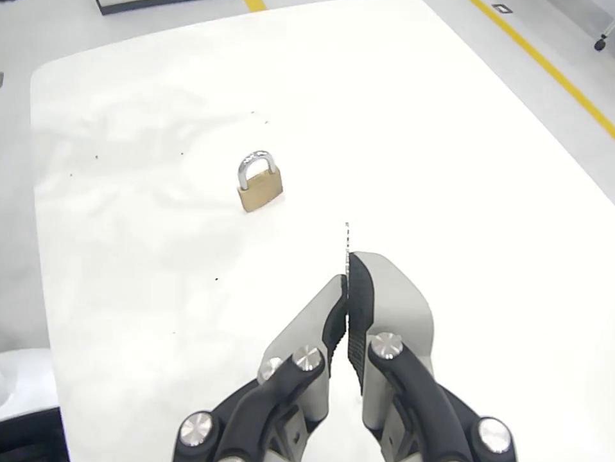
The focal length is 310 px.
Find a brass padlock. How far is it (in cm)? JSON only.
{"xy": [263, 188], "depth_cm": 29.5}
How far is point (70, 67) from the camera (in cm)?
37.8
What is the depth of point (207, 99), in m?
0.365
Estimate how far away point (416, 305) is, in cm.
9.7
